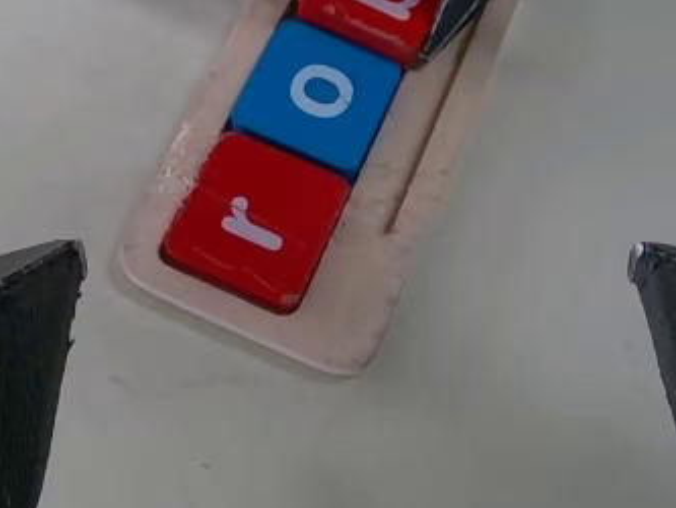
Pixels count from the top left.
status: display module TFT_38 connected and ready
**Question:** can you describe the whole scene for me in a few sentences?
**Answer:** a light wooden tray lies at an angle on a pale grayish surface, with red and blue tiles lined up in its slot. the tiles have white letters on them, including an r and an o. dark gripper fingers show at the left and right edges, and something dark and pointed sits by the tiles at the top.

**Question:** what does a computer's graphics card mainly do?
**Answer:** renders images for the screen

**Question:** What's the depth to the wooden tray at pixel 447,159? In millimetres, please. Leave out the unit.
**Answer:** 184

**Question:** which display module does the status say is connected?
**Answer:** the connected display module is TFT_38.

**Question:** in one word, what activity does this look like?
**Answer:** spelling

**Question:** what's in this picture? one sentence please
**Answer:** a pale wooden tray holding red and blue letter tiles sits on a light surface, with dark gripper fingers at the sides.

